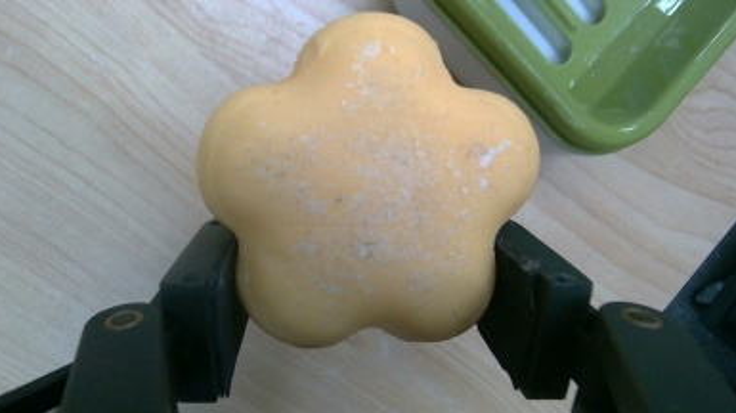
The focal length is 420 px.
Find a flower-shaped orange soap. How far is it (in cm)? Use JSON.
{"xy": [369, 182], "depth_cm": 7.1}
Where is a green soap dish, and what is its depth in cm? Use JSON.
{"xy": [601, 65], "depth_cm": 13.8}
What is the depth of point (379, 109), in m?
0.070
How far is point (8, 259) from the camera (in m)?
0.134
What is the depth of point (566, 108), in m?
0.115
